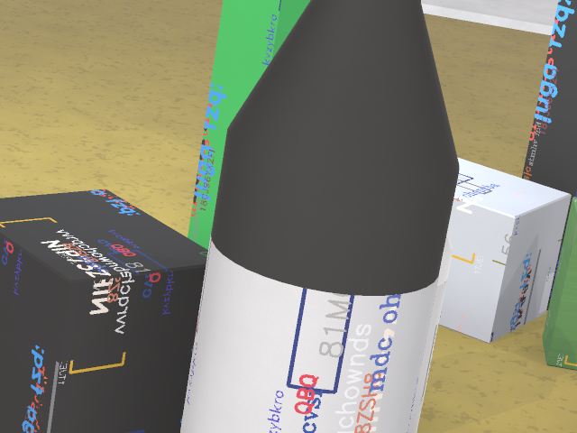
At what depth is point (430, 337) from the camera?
825 mm

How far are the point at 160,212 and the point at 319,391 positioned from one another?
1.694 feet

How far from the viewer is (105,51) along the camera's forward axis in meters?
1.43

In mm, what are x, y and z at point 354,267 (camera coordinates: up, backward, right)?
(-16, -572, 20)

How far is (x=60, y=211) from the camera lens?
0.67m

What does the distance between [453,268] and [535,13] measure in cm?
88.0

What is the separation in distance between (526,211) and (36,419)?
40.0cm

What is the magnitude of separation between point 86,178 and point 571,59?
0.31m

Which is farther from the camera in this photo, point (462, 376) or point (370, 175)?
point (462, 376)

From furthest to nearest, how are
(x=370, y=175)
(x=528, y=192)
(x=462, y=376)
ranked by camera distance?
(x=528, y=192) → (x=462, y=376) → (x=370, y=175)

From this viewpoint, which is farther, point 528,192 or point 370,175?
point 528,192

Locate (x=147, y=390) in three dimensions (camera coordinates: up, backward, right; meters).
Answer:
(-0.060, -0.645, -0.049)

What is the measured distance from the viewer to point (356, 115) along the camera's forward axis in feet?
1.85

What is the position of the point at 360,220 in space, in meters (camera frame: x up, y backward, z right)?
(-0.001, -0.567, 0.022)

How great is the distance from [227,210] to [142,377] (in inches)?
3.33

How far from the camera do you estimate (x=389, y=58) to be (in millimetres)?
568

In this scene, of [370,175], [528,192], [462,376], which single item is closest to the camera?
[370,175]

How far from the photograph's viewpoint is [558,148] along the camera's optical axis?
3.337 feet

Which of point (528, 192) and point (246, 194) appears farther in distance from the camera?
point (528, 192)

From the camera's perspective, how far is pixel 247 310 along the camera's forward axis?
0.58m

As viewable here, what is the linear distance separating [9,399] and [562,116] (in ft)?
1.51

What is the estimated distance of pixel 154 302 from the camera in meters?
0.63

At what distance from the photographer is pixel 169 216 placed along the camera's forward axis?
1086mm
